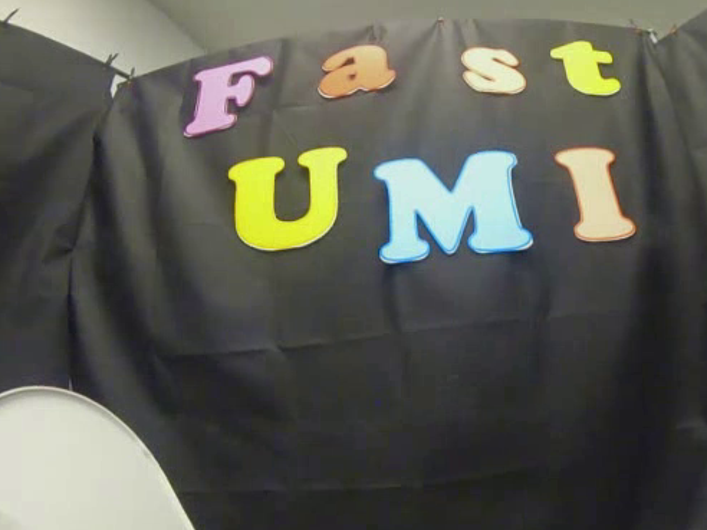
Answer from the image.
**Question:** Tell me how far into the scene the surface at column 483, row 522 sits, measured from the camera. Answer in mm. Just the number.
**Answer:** 889

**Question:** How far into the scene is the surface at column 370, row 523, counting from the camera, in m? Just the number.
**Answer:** 0.932

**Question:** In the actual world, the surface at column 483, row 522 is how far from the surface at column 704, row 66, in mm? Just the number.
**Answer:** 1544

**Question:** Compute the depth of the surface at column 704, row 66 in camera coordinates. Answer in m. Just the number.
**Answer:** 0.960

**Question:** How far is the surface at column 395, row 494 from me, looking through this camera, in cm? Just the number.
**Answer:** 94.0

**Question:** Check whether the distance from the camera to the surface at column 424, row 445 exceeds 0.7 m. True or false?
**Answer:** true

